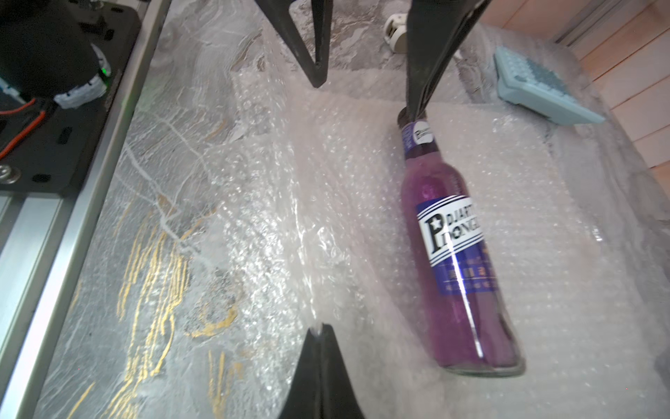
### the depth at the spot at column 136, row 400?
0.139 metres.

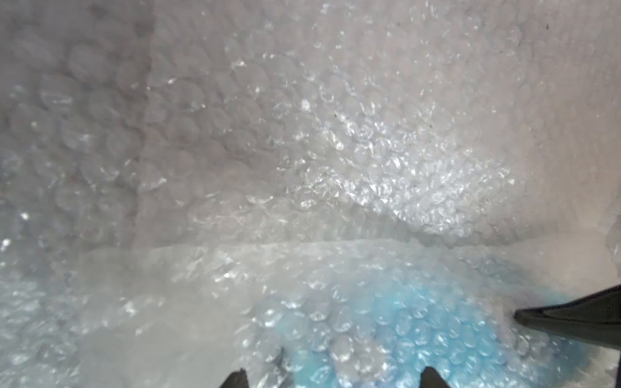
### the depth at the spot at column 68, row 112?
0.097 metres.

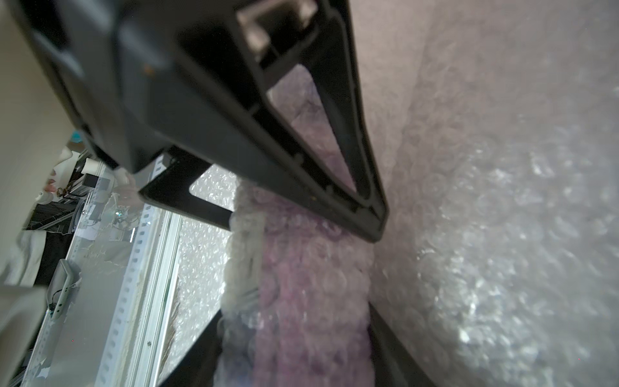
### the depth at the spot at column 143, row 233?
0.292 metres.

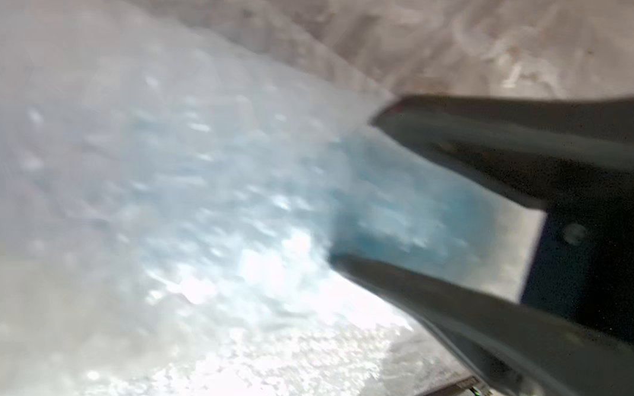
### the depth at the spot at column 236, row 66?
0.127 metres.

